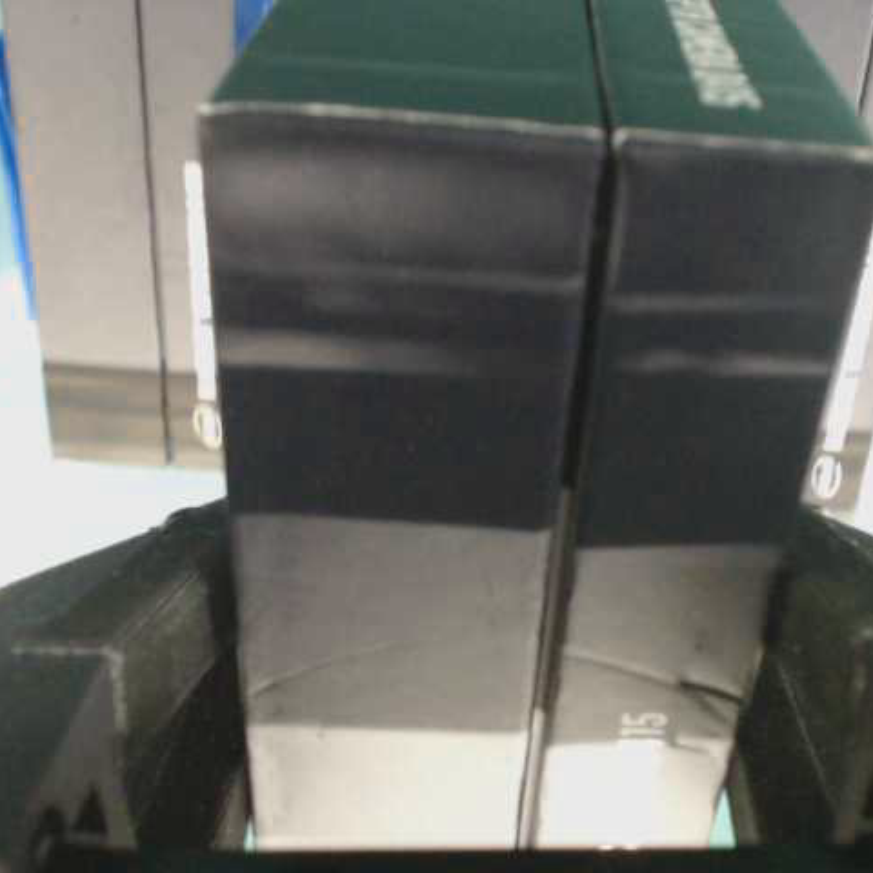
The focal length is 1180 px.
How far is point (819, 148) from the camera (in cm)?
9.0
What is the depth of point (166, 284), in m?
0.287
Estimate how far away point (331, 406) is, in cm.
10.2
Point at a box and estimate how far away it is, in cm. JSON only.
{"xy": [402, 153], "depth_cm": 8.8}
